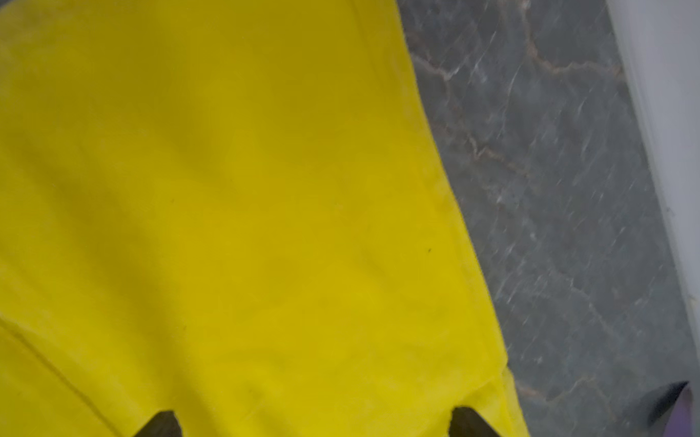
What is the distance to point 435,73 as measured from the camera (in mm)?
199

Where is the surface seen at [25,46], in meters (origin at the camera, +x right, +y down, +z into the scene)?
(-0.117, -0.058, 0.113)

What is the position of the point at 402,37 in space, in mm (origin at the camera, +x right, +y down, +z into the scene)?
(25, -86, 186)

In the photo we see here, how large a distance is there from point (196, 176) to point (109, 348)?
82mm

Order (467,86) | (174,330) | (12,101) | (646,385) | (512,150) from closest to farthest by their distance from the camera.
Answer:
(12,101), (174,330), (467,86), (512,150), (646,385)

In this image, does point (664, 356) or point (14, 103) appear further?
point (664, 356)

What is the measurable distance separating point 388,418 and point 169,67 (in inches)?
8.76

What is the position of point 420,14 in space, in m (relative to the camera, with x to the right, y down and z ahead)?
(0.035, -0.097, 0.189)

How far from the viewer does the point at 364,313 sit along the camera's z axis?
0.20 m

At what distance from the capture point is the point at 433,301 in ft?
0.74

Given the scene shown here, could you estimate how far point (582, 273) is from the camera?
0.29m

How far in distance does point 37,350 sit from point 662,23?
0.41 m

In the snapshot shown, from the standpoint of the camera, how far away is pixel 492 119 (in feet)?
0.73

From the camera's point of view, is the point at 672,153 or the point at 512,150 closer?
the point at 512,150

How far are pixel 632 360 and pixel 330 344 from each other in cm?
32.0

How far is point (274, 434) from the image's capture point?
0.607ft

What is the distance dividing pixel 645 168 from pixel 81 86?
1.244 feet

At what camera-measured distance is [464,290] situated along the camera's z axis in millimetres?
236

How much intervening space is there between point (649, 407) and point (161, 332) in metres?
0.48

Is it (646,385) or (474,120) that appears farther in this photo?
(646,385)

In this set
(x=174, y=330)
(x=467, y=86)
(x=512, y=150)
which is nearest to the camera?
(x=174, y=330)

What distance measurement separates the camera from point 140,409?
14.9 centimetres

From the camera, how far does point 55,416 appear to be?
131mm
